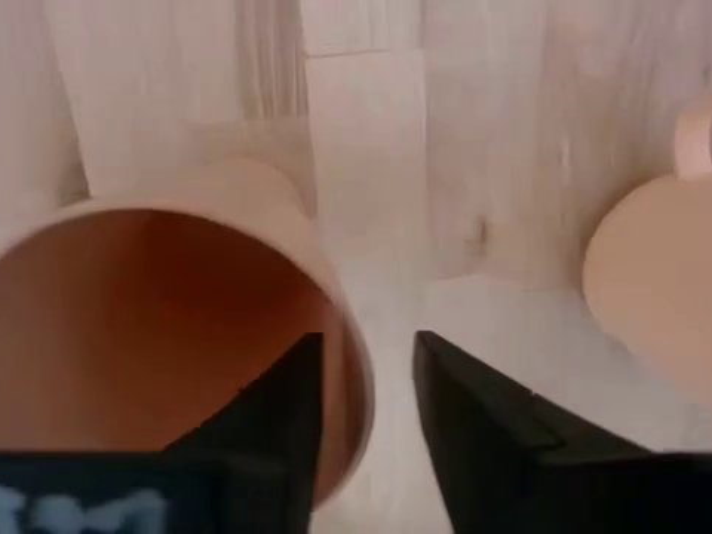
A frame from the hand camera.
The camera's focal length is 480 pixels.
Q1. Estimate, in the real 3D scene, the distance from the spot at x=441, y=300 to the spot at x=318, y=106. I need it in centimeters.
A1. Estimated: 10.5 cm.

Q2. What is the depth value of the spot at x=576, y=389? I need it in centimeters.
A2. Roughly 25.9 cm.

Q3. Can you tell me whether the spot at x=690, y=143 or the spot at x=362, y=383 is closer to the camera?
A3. The spot at x=362, y=383 is in front.

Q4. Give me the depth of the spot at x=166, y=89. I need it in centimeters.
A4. I'd estimate 18.1 cm.

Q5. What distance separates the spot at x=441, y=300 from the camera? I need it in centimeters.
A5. It's roughly 23.0 cm from the lens.

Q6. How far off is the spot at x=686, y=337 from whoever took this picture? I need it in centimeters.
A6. Its depth is about 15.9 cm.

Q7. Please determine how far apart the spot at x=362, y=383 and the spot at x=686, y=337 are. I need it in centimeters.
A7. About 12.7 cm apart.

